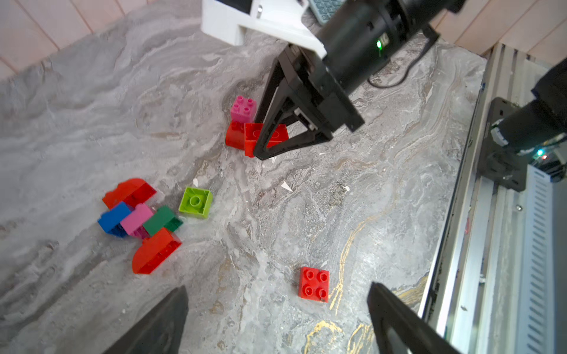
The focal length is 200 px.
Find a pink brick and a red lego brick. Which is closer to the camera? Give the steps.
Pink brick: pixel (245, 106), depth ≈ 29.8 cm
Red lego brick: pixel (314, 283), depth ≈ 22.9 cm
Depths: 22.9 < 29.8
Answer: red lego brick
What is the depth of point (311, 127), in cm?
17.9
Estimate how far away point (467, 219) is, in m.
0.297
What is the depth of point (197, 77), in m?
0.364
